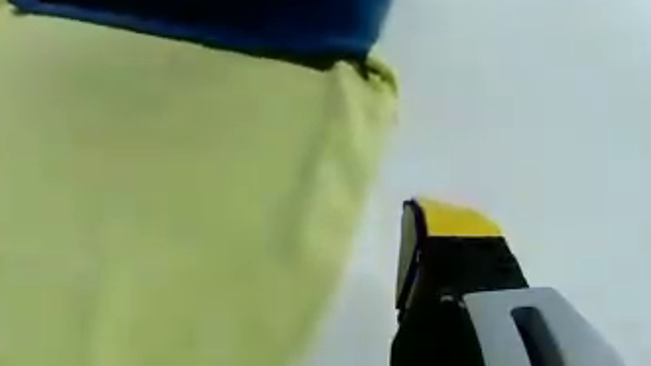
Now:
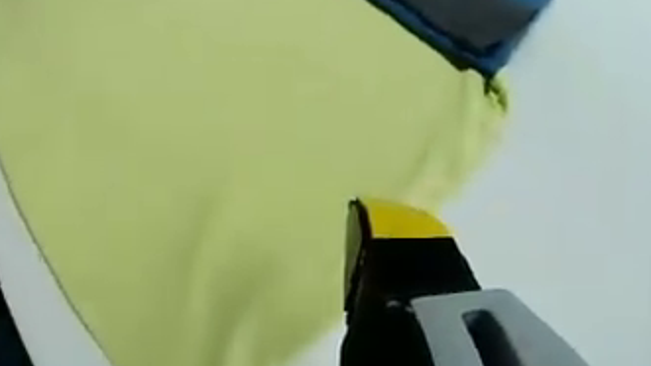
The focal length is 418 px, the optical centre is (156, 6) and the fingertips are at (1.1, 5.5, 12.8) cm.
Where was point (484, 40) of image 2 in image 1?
[345, 27]
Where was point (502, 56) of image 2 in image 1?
[370, 32]
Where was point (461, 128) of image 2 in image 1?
[345, 127]
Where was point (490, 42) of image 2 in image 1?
[352, 25]
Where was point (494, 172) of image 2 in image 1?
[400, 150]
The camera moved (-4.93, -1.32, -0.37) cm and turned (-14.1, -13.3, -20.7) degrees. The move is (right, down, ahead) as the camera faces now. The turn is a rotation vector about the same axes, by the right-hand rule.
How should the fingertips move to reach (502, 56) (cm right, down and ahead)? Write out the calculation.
Same point in image 1: (370, 32)
Lens distortion: too large to triangulate
Depth by eye ≈ 19.4 cm
Right of the camera ≈ 21.7 cm
Down from the camera ≈ 3.1 cm
Offset = (right, down, depth) − fingertips = (21.7, 3.1, 19.4) − (1.1, 5.5, 12.8) = (20.6, -2.4, 6.6) cm
Between the fingers? no
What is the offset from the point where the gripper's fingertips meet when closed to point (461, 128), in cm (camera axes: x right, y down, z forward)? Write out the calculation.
Same point in image 1: (345, 127)
Lens distortion: too large to triangulate
Depth by eye ≈ 17.4 cm
Right of the camera ≈ 16.4 cm
Down from the camera ≈ 6.6 cm
Offset = (right, down, depth) − fingertips = (16.4, 6.6, 17.4) − (1.1, 5.5, 12.8) = (15.3, 1.1, 4.6) cm
Between the fingers? no
